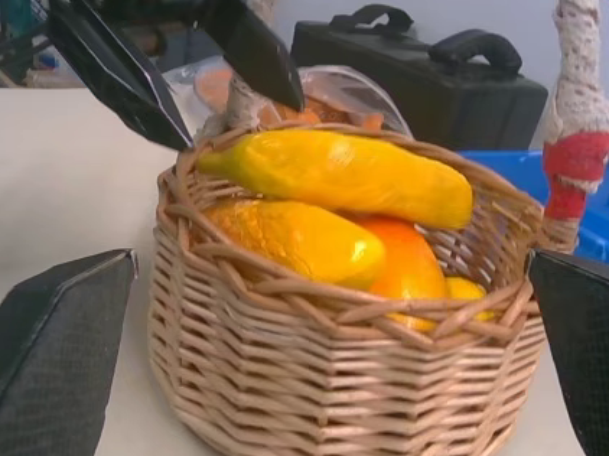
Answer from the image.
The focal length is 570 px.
nearer the camera? the spot at pixel (326, 160) or the spot at pixel (562, 354)
A. the spot at pixel (562, 354) B. the spot at pixel (326, 160)
A. the spot at pixel (562, 354)
how far between the spot at pixel (485, 212) and the spot at pixel (326, 160)
A. 12.7cm B. 32.3cm C. 20.2cm D. 8.0cm
A. 12.7cm
depth of the spot at pixel (377, 214)
A. 18.1cm B. 28.2cm
B. 28.2cm
Work out how far the spot at pixel (377, 214) is from the spot at pixel (153, 39).
A. 13.2cm B. 20.1cm C. 5.7cm D. 8.6cm
A. 13.2cm
How far away from the viewer does the spot at pixel (153, 39) sit?
A. 74.1cm B. 14.7cm C. 25.2cm D. 43.2cm
C. 25.2cm
farther from camera: the spot at pixel (550, 325) than the spot at pixel (485, 212)?
A. Yes B. No
B. No
57cm — is the spot at pixel (524, 225) closer than that to the camera?
A. Yes B. No
A. Yes
Estimate the distance that separates the spot at pixel (524, 225) and the spot at pixel (562, 354).
A. 23.7cm B. 36.7cm C. 15.3cm D. 9.9cm
A. 23.7cm
